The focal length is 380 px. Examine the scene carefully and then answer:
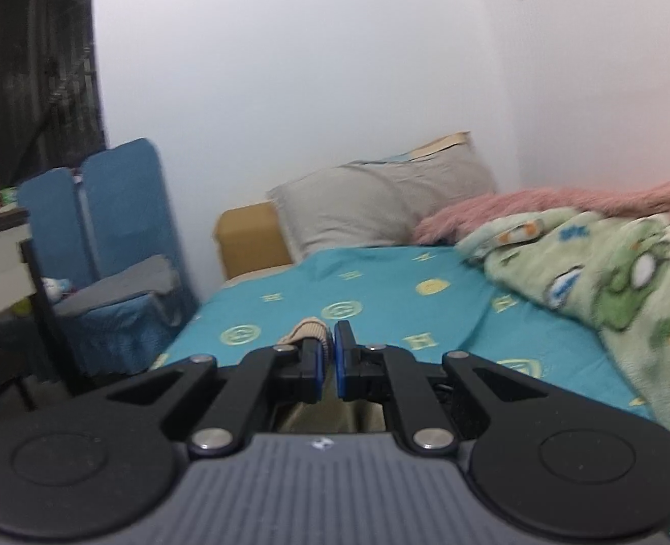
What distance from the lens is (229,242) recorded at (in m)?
1.16

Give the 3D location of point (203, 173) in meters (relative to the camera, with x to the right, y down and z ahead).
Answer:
(-0.453, -0.338, 1.215)

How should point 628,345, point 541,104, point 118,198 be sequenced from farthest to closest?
point 118,198 > point 541,104 > point 628,345

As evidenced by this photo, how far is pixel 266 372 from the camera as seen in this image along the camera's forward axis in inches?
3.31

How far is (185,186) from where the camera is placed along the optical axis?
1.23m

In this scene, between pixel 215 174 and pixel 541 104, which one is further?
pixel 215 174

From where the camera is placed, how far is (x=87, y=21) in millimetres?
1063

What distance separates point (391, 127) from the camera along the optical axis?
1140 mm

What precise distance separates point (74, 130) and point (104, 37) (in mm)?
409

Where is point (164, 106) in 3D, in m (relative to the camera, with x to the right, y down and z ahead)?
(-0.601, -0.579, 1.143)

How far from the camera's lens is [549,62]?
0.84 m

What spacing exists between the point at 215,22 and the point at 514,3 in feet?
3.31

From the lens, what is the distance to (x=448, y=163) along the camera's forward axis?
1121 millimetres

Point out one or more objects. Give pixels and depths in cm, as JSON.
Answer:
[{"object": "grey pillow", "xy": [384, 200], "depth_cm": 107.7}, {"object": "bedsheet", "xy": [369, 291], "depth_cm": 77.8}, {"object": "blue-covered chair", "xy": [115, 240], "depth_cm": 123.7}, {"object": "green cartoon blanket", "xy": [623, 291], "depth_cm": 38.1}]

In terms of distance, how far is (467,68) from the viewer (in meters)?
1.07

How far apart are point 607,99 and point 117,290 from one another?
1481mm

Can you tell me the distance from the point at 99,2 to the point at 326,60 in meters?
1.00

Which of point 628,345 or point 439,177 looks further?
point 439,177
